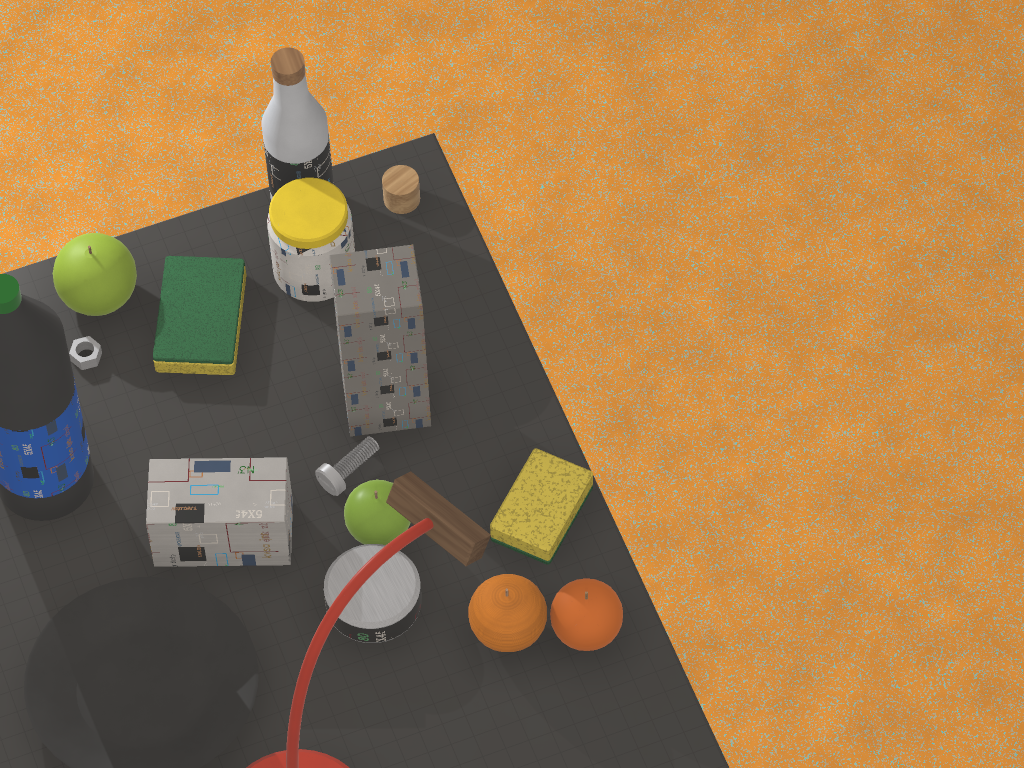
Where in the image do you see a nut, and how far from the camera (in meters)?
(85, 345), 3.708 meters

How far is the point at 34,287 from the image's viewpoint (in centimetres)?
375.2

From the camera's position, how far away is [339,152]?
4662 millimetres

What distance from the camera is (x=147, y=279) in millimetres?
3754

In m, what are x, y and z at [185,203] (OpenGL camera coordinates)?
(-0.375, 0.207, -4.628)

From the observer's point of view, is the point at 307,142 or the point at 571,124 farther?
the point at 571,124

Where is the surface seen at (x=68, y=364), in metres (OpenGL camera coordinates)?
(-0.382, 0.017, -3.470)

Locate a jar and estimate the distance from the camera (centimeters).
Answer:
(308,236), 365.3 centimeters

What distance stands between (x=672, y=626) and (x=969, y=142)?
2.375 ft

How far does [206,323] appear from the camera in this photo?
3.696m

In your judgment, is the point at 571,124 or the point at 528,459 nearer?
the point at 528,459

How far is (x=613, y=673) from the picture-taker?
11.561ft

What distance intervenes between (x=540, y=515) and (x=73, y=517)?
421 mm

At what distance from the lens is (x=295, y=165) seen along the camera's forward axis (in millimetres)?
3682

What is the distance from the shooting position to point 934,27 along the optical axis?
474.0 centimetres

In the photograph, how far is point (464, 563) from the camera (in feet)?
10.736

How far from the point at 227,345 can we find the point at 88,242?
0.523 feet

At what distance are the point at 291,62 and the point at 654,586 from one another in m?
0.971
